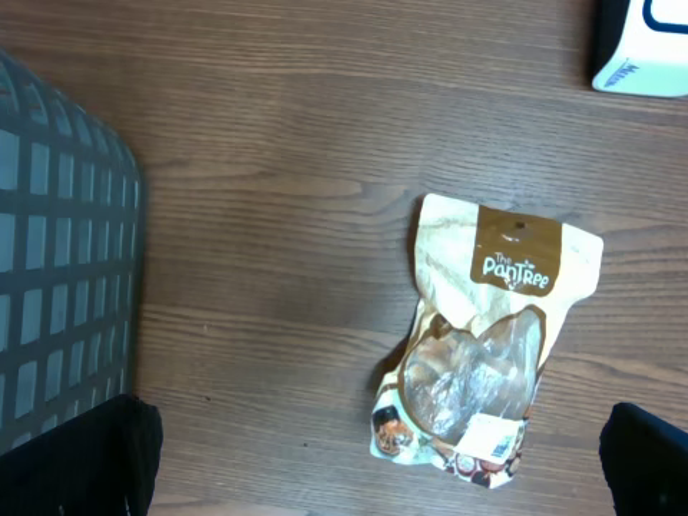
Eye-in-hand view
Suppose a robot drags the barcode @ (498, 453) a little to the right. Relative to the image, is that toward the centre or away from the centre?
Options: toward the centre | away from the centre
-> away from the centre
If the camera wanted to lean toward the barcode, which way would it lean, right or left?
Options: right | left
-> right
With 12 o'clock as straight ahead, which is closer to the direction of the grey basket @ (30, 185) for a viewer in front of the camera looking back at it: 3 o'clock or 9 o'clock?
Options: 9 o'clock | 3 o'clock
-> 3 o'clock
